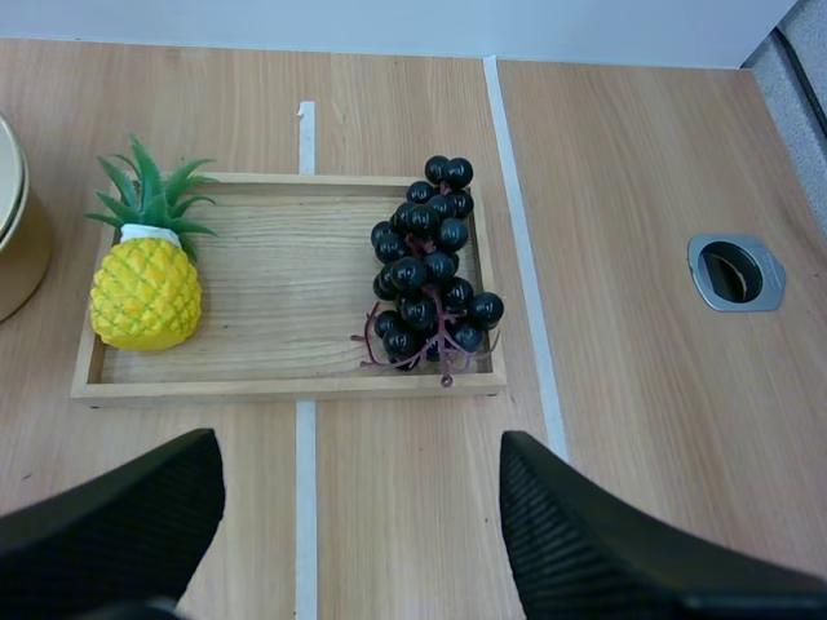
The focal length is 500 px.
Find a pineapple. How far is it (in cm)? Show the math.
Location: (145, 306)
Endpoints: (128, 349), (159, 172)
Apparent span = √((159 - 128)² + (349 - 172)²) = 180 px
Physical span ≈ 10.8 cm
Depth = focal length × physical span / apparent span = 500 × 10.8 / 180 = 30.0 cm
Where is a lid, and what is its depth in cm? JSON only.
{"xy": [9, 151], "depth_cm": 28.6}
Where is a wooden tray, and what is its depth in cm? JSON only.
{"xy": [288, 268], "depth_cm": 35.2}
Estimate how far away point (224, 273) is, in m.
0.34
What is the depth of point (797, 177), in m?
0.45
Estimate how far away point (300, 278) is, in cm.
35.0
